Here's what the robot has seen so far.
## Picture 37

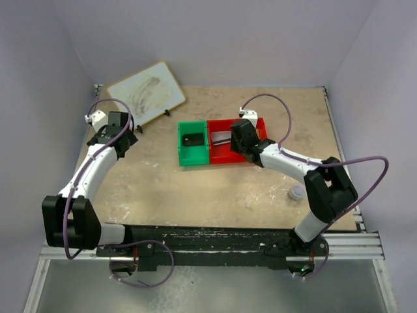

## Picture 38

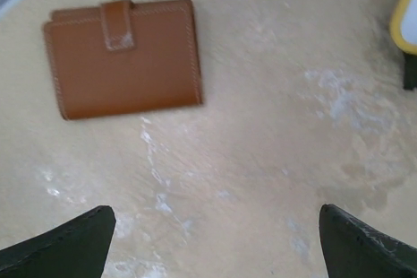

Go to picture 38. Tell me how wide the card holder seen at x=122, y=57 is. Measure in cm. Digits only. 10.6
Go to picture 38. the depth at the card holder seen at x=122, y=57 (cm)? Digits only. 24.5
